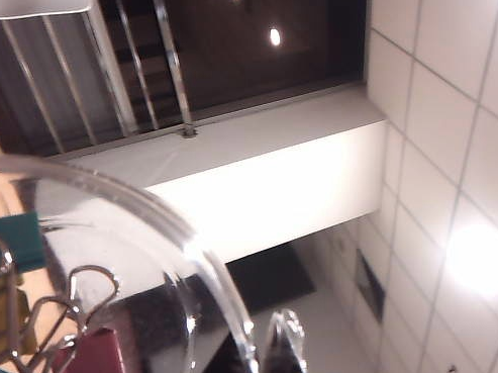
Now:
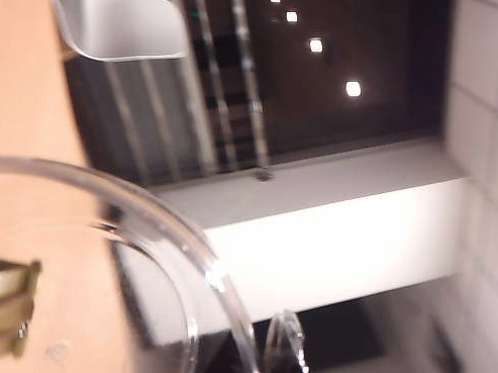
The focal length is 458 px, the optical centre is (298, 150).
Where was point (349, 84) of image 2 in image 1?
[269, 32]
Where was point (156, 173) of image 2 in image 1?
[70, 137]
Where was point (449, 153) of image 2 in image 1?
[369, 97]
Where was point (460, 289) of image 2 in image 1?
[383, 224]
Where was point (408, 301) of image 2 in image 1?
[334, 239]
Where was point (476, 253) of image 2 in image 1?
[397, 189]
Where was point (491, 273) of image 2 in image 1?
[411, 207]
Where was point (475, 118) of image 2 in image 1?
[392, 63]
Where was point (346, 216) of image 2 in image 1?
[276, 166]
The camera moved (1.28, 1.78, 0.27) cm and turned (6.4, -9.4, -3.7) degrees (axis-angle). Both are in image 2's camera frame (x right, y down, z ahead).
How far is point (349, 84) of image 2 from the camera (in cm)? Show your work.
Match in image 1: (269, 32)
Lens distortion: small
With the camera's turn undone = (269, 32) rotated by (-6.4, 9.4, 3.7) degrees = (350, 86)
Shift in y = 86 - 84 = 2 px, too small to triangulate
Estimated depth ≈ 333.7 cm
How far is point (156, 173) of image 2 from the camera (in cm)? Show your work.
Match in image 1: (70, 137)
Lens distortion: small
With the camera's turn undone = (70, 137) rotated by (-6.4, 9.4, 3.7) degrees = (157, 176)
Shift in y = 176 - 173 = 3 px, too small to triangulate
Estimated depth ≈ 338.8 cm
